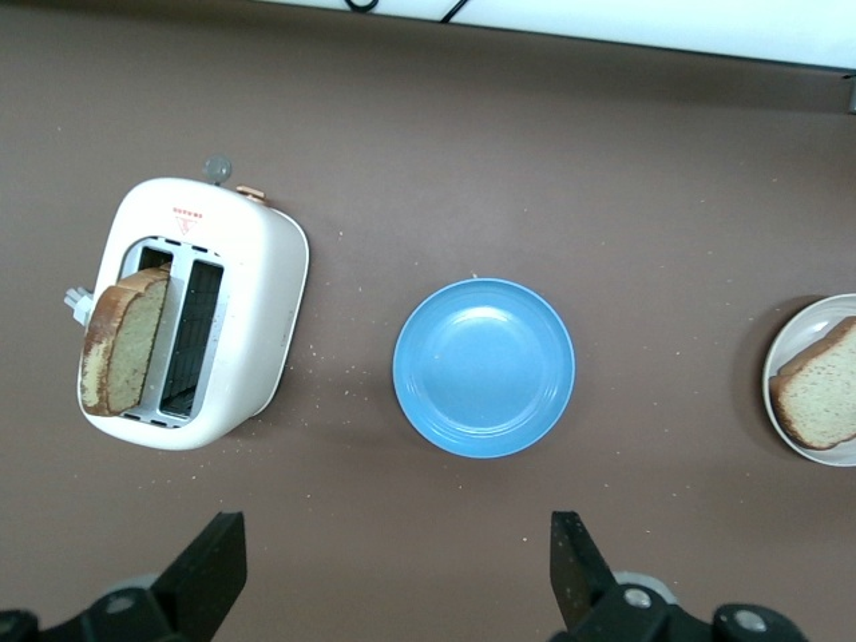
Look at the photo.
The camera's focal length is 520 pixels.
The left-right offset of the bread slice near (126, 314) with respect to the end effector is 8 in left.
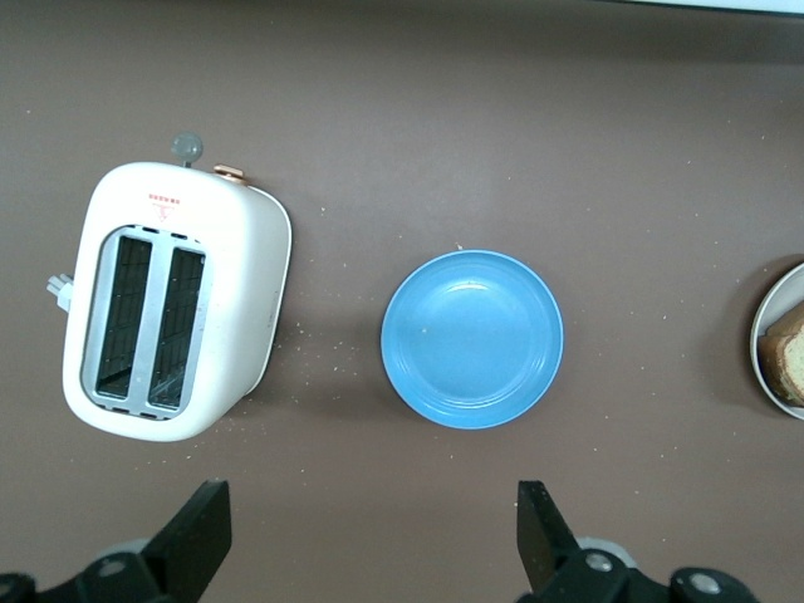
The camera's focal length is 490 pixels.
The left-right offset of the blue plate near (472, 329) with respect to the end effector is 3 in right.
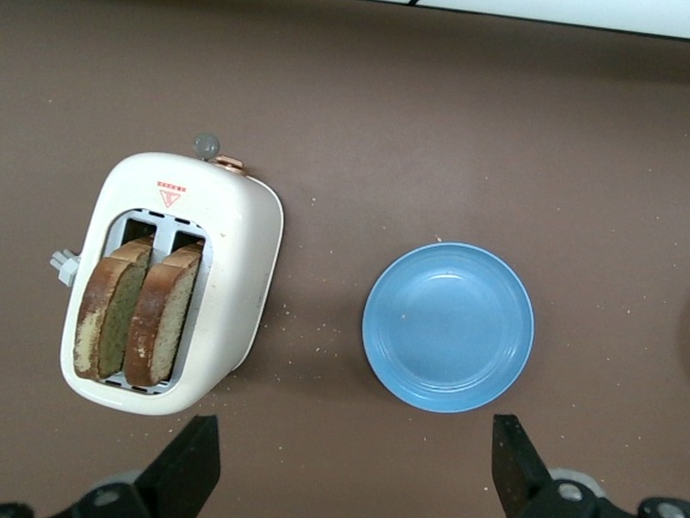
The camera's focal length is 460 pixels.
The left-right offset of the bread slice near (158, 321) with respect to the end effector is 6 in left.
